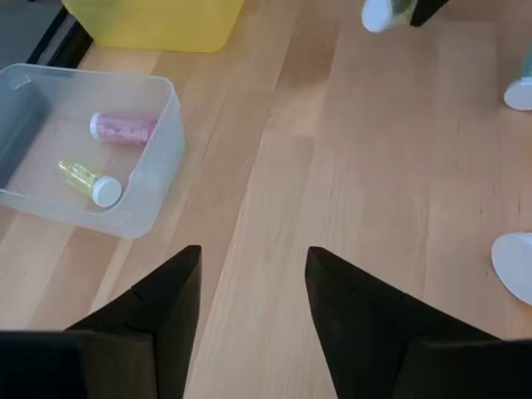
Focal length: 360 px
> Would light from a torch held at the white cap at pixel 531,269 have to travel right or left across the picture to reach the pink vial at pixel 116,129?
left
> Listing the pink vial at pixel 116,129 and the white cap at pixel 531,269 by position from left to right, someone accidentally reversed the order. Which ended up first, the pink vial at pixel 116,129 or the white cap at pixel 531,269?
the white cap
